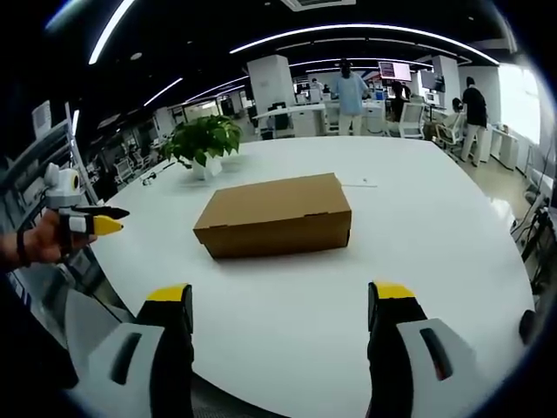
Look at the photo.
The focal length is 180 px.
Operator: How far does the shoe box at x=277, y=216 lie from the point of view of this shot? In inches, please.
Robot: Roughly 12.3in.
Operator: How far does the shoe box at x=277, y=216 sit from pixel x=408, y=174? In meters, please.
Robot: 0.508m
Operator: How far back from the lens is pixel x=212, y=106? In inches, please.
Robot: About 204.1in.
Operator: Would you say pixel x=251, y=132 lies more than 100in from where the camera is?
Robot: Yes.
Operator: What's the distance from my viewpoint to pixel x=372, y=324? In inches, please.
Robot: 2.9in, roughly.
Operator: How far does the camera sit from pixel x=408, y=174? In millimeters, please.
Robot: 513mm or so.
